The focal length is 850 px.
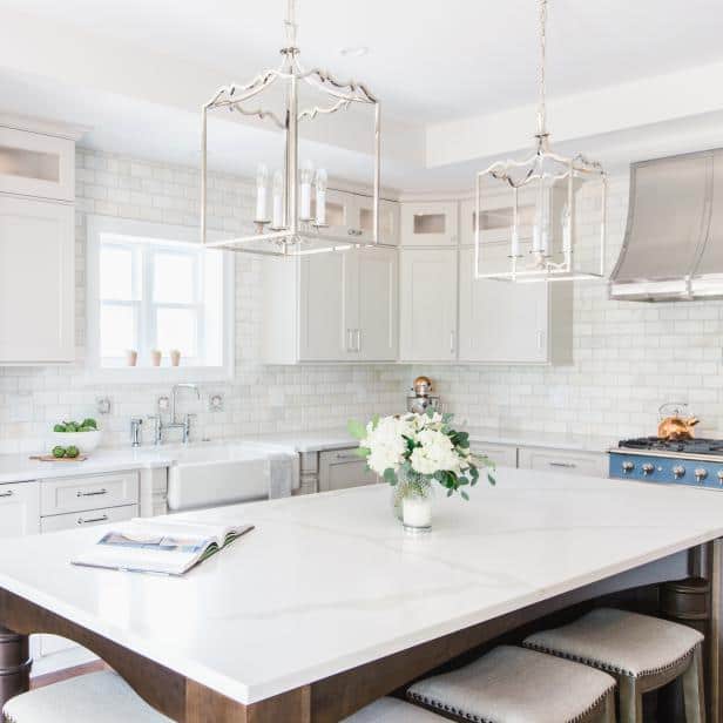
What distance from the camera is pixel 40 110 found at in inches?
166

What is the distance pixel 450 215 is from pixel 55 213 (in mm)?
2910

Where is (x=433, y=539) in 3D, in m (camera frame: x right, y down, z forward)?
(0.22, 0.54, 2.60)

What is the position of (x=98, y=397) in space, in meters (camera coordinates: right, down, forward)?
(-1.55, 0.21, 5.00)

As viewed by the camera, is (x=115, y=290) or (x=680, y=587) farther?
(x=115, y=290)

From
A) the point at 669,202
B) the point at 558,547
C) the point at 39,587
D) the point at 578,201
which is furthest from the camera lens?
the point at 578,201

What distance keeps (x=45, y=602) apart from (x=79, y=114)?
302 centimetres

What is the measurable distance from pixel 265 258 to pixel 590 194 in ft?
7.60

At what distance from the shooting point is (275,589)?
2.02 m

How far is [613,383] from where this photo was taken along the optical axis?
230 inches

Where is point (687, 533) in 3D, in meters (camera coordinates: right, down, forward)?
(1.05, 0.55, 2.73)

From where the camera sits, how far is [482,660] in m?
2.36

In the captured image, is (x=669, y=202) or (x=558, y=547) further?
(x=669, y=202)

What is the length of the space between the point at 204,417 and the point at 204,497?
1.02 metres

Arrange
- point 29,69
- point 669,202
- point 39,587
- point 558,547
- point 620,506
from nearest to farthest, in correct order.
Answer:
1. point 39,587
2. point 558,547
3. point 620,506
4. point 29,69
5. point 669,202

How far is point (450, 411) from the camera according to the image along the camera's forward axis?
673 centimetres

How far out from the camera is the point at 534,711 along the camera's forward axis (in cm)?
204

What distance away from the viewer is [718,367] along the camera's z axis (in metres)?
5.32

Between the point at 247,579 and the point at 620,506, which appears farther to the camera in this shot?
the point at 620,506

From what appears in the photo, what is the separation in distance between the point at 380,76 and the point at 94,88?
1.49 meters

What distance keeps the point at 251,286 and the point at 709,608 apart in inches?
147

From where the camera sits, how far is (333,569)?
7.26ft

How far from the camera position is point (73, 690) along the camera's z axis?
2.13m
